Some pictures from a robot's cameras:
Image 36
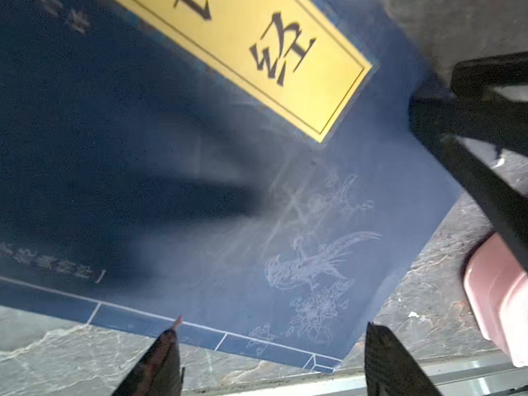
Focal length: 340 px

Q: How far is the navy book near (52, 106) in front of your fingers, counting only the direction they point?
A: About 24 millimetres.
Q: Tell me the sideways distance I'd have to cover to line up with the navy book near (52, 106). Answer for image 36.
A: Left by 56 millimetres.
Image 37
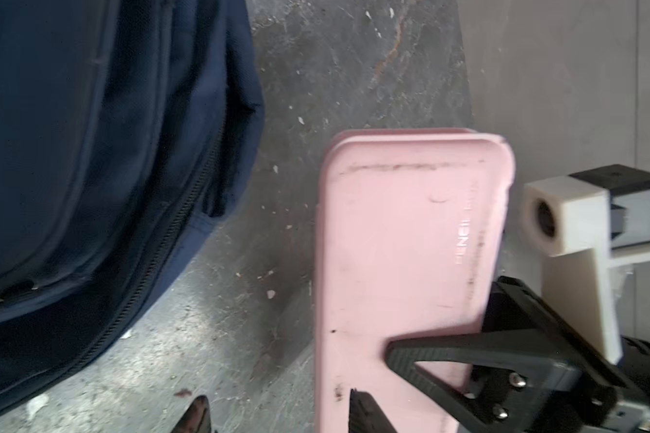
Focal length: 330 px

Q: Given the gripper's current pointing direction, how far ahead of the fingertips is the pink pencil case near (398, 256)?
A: About 75 millimetres.
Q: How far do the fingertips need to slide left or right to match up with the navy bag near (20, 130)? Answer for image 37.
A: Left by 97 millimetres.
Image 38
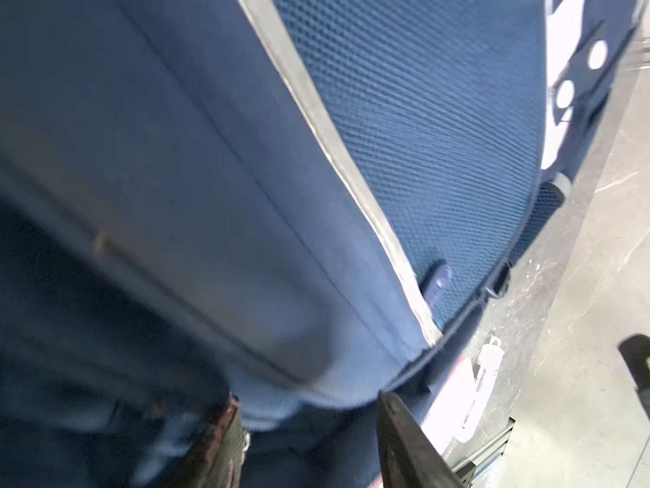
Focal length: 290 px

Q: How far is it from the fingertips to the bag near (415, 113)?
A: About 95 millimetres.
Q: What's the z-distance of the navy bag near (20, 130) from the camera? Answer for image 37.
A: About 121 millimetres.
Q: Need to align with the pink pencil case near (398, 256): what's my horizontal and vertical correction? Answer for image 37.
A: Right by 58 millimetres and up by 7 millimetres.
